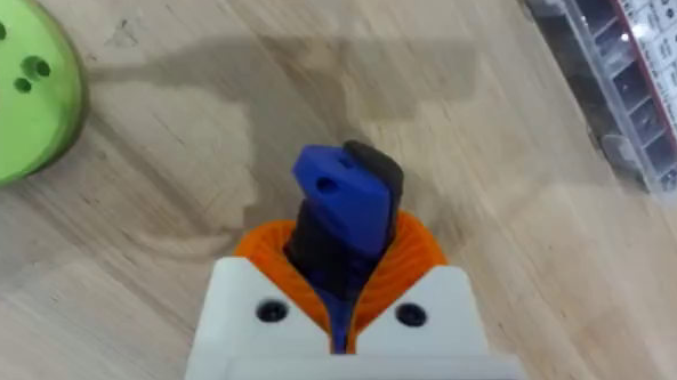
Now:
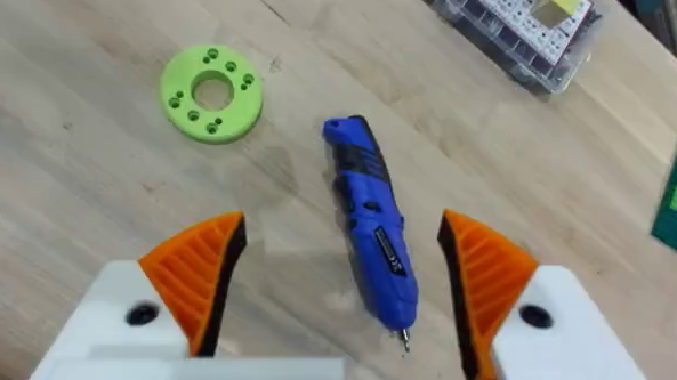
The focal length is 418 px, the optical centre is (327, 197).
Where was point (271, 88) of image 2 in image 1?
[110, 81]
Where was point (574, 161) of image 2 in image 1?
[627, 289]
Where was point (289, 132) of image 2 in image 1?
[138, 177]
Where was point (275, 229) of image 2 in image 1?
[87, 336]
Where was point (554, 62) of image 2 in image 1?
out of view
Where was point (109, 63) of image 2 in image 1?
out of view
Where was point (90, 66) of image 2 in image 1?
out of view
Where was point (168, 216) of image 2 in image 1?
out of view
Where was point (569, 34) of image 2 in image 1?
out of view
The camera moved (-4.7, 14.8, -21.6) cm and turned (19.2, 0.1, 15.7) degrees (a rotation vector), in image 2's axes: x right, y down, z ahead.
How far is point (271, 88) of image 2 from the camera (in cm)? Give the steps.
Same point in image 1: (110, 81)
Lens distortion: small
Corrected for the turn = (110, 81) rotated by (-19.2, -0.1, -15.7) degrees = (108, 284)
Shift in y = 284 - 88 = 196 px
Pixels from centre = 284 - 197 = 87 px
Depth = (focal length * move down - pixels from centre * move ahead) / shift = (418 * 14.8 - 87 * (-21.6)) / 196 = (6186.4 - (-1879.2)) / 196 = 8065.6 / 196 = 41.2 cm
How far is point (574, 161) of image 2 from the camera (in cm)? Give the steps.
Same point in image 1: (627, 289)
Lens distortion: small
Corrected for the turn = (627, 289) rotated by (-19.2, -0.1, -15.7) degrees = (693, 351)
Shift in y = 351 - 161 = 190 px
Pixels from centre = 351 - 197 = 154 px
Depth = (focal length * move down - pixels from centre * move ahead) / shift = (418 * 14.8 - 154 * (-21.6)) / 190 = (6186.4 - (-3326.4)) / 190 = 9512.8 / 190 = 50.1 cm
